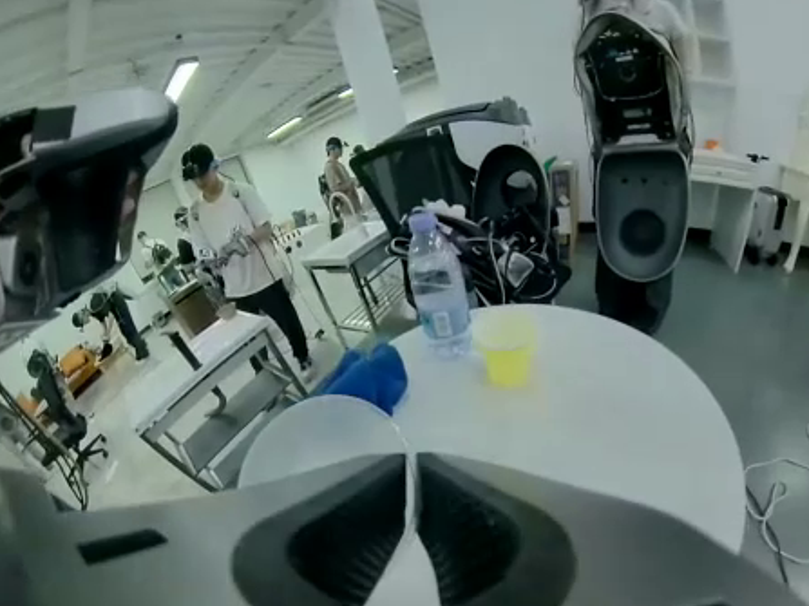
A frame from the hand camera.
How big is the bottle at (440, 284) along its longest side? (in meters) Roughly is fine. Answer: 0.20 meters.
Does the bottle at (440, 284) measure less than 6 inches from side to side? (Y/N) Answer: Y.
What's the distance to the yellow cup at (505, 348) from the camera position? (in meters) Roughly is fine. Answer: 0.26 meters.
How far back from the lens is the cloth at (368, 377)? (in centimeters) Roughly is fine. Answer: 31 centimeters.
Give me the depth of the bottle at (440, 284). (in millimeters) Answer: 320 millimeters.
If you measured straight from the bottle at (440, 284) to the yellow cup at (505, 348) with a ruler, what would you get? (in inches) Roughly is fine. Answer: 4 inches.
